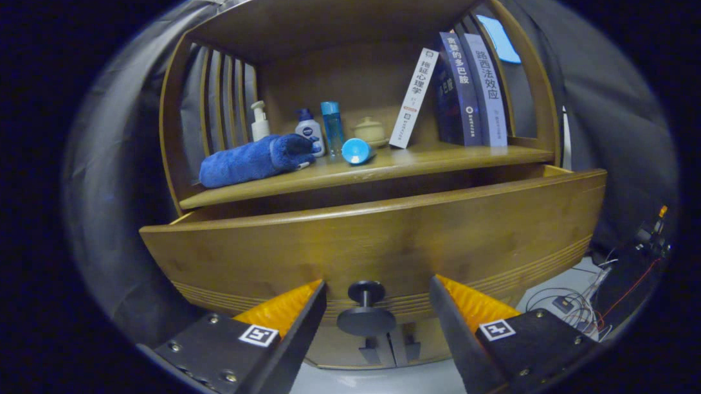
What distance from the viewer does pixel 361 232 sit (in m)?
0.133

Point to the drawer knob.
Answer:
[366,309]

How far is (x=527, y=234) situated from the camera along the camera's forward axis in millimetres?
125

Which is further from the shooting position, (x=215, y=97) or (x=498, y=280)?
(x=215, y=97)

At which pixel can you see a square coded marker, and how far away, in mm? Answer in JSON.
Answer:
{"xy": [258, 334], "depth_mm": 63}

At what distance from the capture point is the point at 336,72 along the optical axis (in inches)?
18.47

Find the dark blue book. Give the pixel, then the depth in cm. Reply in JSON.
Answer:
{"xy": [458, 88], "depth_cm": 27.2}

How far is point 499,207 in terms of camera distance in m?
0.121

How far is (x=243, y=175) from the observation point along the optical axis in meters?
0.274

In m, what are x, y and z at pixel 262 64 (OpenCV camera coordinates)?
(-0.278, -0.444, 0.459)

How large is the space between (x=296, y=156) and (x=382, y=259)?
229mm

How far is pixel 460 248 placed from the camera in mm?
132

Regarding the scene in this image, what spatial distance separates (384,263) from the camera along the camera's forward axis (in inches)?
5.47

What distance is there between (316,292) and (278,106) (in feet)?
1.810

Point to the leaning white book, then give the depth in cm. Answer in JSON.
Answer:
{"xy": [414, 98], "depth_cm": 32.9}

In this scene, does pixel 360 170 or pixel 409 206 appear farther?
pixel 360 170

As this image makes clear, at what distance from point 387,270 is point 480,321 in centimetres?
7.9

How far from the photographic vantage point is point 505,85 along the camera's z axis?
0.230 meters

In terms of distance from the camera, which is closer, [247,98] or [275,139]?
[275,139]

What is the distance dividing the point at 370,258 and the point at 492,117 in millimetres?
305

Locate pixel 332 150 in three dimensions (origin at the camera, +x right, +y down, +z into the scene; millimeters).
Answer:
(-43, -121, 463)

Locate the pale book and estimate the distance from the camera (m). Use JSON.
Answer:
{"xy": [487, 88], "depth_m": 0.235}
